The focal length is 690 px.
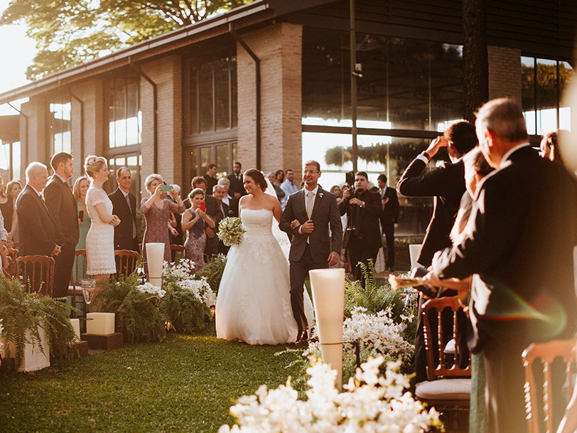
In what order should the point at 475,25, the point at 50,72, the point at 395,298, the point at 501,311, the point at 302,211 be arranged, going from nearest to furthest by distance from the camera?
1. the point at 501,311
2. the point at 395,298
3. the point at 302,211
4. the point at 475,25
5. the point at 50,72

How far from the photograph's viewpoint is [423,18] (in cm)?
1918

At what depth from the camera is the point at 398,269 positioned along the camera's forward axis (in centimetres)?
1717

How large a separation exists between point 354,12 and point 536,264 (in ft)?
52.3

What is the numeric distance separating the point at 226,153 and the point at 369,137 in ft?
13.4

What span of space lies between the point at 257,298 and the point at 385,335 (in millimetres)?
3217

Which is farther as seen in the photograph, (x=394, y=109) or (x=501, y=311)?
(x=394, y=109)

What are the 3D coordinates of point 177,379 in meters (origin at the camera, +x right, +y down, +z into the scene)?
(-1.06, 1.55, 6.51)

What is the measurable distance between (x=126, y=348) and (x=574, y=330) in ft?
19.6

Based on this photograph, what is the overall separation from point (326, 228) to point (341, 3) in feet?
36.0

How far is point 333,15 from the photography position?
57.9ft

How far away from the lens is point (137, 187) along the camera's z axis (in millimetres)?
23154

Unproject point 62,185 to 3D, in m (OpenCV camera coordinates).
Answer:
(-2.77, -0.38, 8.34)

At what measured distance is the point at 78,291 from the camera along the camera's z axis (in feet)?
29.8

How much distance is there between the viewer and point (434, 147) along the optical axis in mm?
4630

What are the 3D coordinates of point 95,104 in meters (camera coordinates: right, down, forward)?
(-7.16, -4.14, 25.26)

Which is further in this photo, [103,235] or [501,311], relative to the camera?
[103,235]

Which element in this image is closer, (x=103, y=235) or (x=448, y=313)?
(x=448, y=313)

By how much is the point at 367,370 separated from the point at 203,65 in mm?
19236

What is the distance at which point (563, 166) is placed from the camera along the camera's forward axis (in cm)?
304

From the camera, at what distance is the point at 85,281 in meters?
8.81

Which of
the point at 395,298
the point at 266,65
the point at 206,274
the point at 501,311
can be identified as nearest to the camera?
the point at 501,311

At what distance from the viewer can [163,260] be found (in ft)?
31.9
